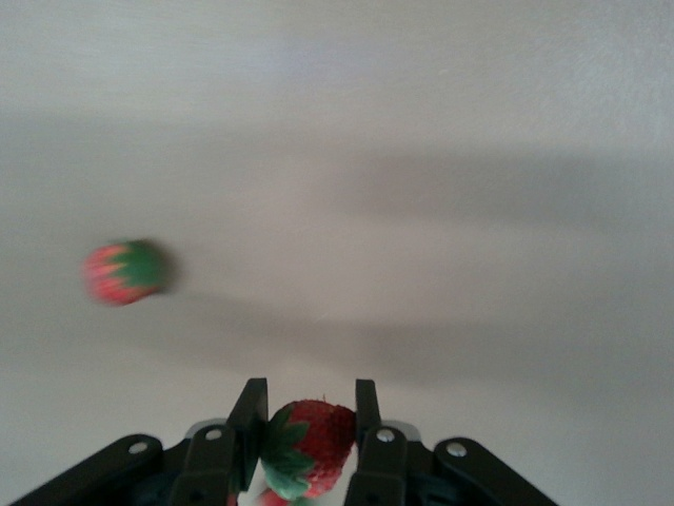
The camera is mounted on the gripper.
lens-to-spot at x=308, y=259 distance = 207 mm
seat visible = no
the spot at x=337, y=228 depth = 200 mm
